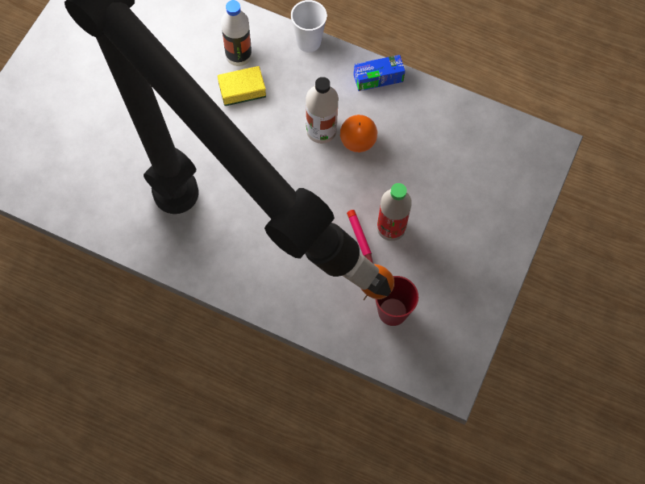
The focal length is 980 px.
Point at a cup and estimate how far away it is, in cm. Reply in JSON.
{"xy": [398, 302], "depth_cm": 194.6}
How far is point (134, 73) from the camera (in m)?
1.605
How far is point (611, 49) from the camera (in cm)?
313.1
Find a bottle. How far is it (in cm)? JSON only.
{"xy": [236, 35], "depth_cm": 204.3}
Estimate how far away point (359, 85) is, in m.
2.108
